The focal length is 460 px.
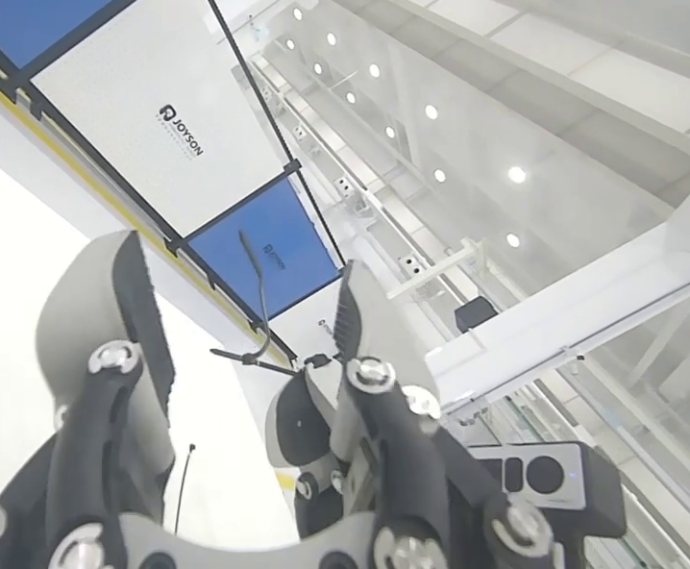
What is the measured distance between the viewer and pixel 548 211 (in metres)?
6.014

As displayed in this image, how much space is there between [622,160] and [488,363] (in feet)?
9.591

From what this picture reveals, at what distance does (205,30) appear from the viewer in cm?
193.7

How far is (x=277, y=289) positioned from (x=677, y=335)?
14.207 feet

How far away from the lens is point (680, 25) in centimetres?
430.6

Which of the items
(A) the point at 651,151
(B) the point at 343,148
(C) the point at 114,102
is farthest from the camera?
(B) the point at 343,148

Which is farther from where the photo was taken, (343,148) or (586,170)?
(343,148)

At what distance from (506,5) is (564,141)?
68.06 inches

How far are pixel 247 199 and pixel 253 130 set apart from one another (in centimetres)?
48.8

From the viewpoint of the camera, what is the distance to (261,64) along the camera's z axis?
26.914 feet

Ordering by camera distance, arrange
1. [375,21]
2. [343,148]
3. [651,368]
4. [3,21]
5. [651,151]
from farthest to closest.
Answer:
[343,148] → [375,21] → [651,368] → [651,151] → [3,21]

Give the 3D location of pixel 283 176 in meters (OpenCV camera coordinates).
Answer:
(-0.396, -0.693, 2.729)

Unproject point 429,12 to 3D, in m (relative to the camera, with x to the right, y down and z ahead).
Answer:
(1.029, -3.446, 5.673)

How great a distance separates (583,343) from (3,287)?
3.953 metres

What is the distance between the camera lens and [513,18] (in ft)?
17.268

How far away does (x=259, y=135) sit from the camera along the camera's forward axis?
2.490 metres

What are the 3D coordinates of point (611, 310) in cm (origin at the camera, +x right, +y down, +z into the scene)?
(188.1, 17.7, 365.5)

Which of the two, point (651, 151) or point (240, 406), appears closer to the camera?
point (240, 406)

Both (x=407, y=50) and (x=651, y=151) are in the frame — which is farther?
(x=407, y=50)

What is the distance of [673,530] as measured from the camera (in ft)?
19.839

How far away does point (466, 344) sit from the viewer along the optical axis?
387.0 centimetres

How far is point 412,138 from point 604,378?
4.234 metres

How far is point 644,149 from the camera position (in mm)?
4885
